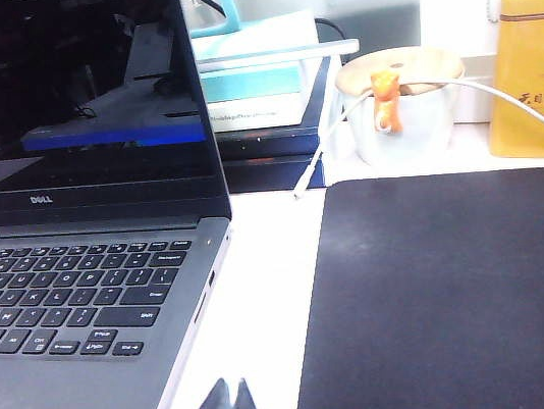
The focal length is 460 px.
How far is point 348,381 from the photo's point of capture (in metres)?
0.244

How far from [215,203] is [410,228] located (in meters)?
0.151

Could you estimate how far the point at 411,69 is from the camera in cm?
38.1

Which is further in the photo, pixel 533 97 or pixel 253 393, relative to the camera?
pixel 533 97

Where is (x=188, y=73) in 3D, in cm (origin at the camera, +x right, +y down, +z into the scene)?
(-5.7, -9.0, 32.1)

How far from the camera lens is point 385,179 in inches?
15.62

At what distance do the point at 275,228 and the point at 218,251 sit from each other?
0.180ft

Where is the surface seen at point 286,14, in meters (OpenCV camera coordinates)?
(0.017, -0.221, 0.542)

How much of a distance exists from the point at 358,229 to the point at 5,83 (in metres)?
0.282

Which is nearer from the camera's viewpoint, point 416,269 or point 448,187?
point 416,269

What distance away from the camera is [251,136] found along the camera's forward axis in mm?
414

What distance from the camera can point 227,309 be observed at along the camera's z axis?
30.6 centimetres

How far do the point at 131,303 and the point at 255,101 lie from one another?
0.682 feet

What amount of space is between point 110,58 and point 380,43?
381 mm

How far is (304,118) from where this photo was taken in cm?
42.5

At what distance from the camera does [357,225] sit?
1.151 feet

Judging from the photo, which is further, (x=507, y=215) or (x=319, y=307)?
(x=507, y=215)

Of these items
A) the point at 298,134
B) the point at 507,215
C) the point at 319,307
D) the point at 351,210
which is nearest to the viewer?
the point at 319,307

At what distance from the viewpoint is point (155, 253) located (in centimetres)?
34.8

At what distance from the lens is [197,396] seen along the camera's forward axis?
0.839ft

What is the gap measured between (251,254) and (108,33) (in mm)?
183

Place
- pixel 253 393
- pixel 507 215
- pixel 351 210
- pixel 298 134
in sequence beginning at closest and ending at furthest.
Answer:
pixel 253 393, pixel 507 215, pixel 351 210, pixel 298 134

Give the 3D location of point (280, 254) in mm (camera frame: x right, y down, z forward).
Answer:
(6, 37, 343)
